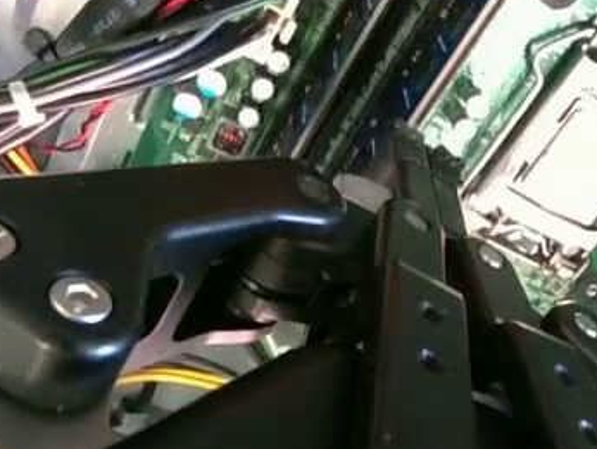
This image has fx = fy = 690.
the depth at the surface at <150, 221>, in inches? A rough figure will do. roughly 4 in
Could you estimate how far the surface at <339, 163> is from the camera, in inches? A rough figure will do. roughly 8 in
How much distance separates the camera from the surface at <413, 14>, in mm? roughly 176 mm
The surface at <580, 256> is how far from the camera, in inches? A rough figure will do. roughly 8 in
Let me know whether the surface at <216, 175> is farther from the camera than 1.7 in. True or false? true
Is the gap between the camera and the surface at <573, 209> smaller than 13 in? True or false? true
